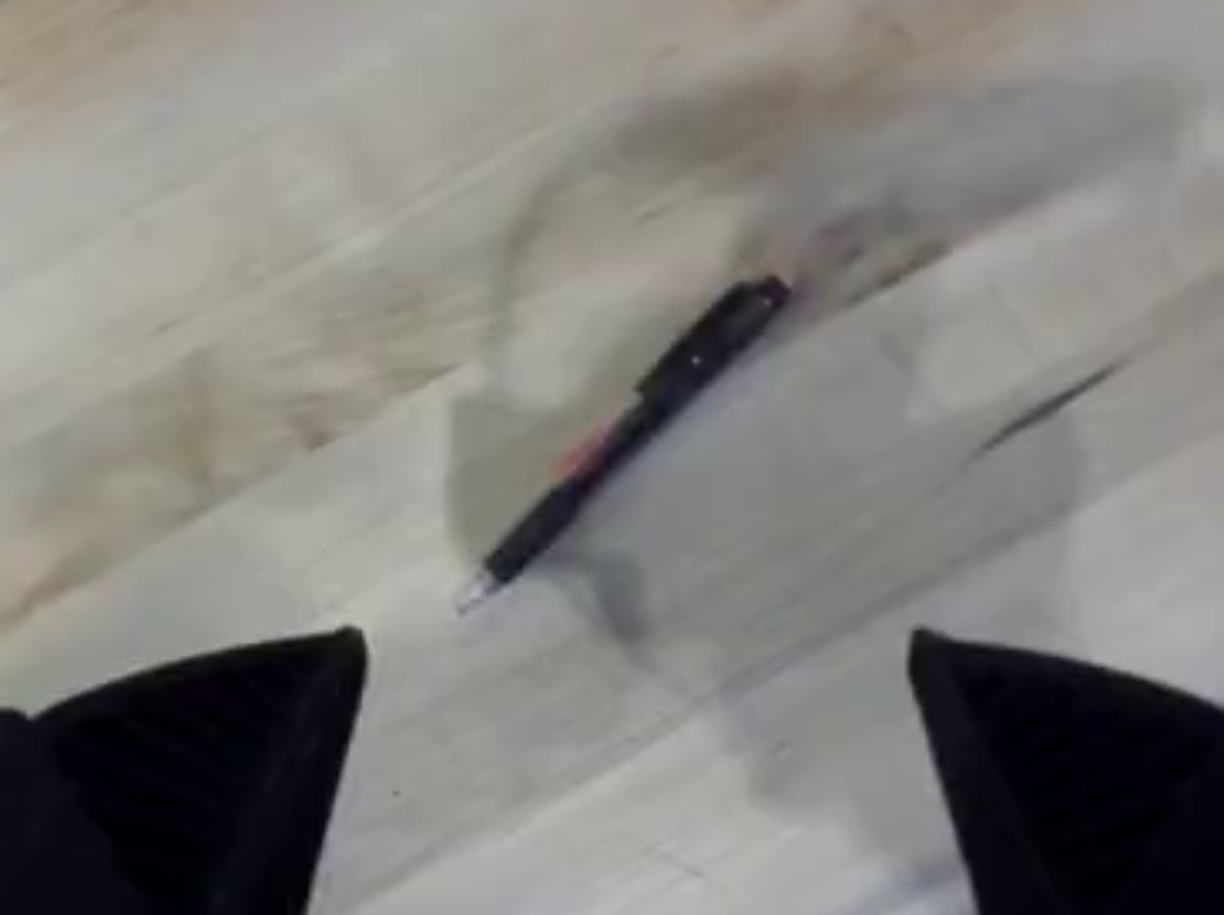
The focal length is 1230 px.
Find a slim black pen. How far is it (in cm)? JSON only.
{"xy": [742, 313], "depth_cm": 37.7}
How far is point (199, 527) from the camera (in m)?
0.396
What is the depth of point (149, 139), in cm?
38.3
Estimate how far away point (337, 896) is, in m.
0.410
